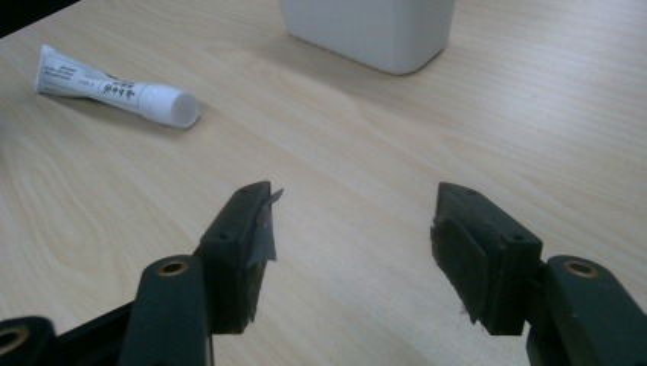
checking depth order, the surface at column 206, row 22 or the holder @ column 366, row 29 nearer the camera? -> holder @ column 366, row 29
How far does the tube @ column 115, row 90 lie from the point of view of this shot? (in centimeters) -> 25.0
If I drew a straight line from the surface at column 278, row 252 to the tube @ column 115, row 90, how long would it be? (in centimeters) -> 18.5
